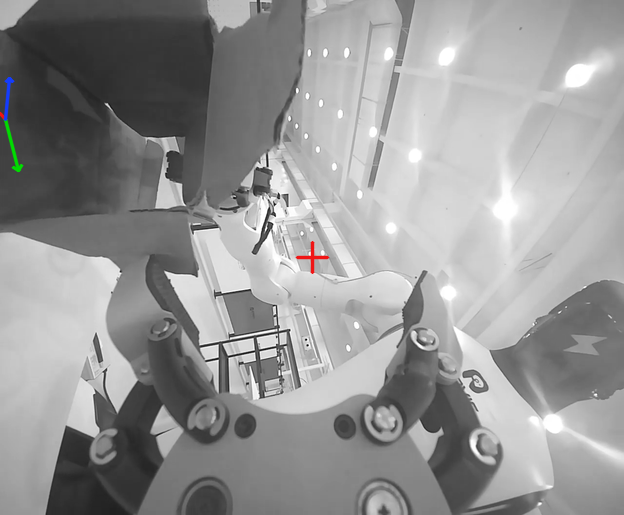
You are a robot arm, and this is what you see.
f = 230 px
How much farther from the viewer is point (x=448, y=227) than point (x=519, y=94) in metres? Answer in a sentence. How much farther point (x=448, y=227) is than point (x=519, y=94) from the camera: 1.26 m.
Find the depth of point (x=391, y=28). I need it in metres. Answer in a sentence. Seen from the camera, point (x=391, y=28) lies at a depth of 4.24 m.
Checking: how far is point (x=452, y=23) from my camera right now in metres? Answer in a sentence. The z-distance from the camera to point (x=452, y=23) is 3.42 m.
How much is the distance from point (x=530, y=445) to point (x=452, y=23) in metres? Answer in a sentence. The vector from point (x=530, y=445) to point (x=452, y=23) has a length of 5.67 m.
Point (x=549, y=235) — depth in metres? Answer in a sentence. Along the camera's viewing axis, point (x=549, y=235) is 3.31 m out.
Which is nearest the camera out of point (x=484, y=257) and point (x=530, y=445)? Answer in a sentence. Comparing point (x=484, y=257) and point (x=530, y=445), the smaller distance from the camera belongs to point (x=530, y=445).
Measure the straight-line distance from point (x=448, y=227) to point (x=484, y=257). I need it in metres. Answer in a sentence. The real-world distance between point (x=448, y=227) and point (x=484, y=257) is approximately 0.79 m.
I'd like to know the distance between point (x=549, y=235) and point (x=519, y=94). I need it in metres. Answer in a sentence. The actual distance between point (x=549, y=235) and point (x=519, y=94) is close to 2.13 m.
